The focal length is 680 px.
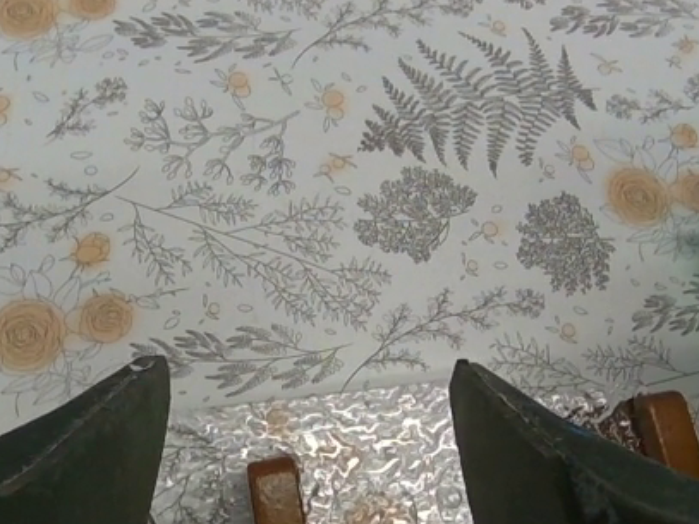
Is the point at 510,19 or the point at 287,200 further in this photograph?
the point at 510,19

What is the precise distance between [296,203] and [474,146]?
11.5 centimetres

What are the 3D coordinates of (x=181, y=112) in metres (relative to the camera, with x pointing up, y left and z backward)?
(0.087, 0.099, -0.395)

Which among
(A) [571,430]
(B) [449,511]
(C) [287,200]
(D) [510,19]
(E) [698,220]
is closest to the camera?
(A) [571,430]

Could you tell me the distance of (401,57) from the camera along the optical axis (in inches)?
16.88

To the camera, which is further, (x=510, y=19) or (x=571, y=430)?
(x=510, y=19)

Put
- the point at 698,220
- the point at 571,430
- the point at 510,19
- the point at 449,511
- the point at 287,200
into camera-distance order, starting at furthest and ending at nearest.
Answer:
the point at 510,19 > the point at 698,220 > the point at 287,200 > the point at 449,511 > the point at 571,430

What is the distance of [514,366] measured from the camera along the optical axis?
37.0cm

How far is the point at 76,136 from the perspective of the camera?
38.1cm

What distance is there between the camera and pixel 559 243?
0.400m

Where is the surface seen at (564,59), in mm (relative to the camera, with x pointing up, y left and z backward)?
(130, -138, -446)

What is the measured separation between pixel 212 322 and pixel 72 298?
0.245 feet

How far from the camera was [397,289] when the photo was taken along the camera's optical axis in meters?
0.376

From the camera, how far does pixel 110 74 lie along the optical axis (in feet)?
1.302

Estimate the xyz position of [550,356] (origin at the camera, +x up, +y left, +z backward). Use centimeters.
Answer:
(-5.2, -11.1, -37.5)

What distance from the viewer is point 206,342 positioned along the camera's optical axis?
35.1cm

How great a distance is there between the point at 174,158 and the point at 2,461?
12.43 inches

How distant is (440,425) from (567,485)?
275 mm

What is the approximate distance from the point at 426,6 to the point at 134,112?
199 millimetres

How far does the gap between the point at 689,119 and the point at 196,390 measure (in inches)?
13.78

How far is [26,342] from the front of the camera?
337 mm

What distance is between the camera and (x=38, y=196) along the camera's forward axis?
1.198ft
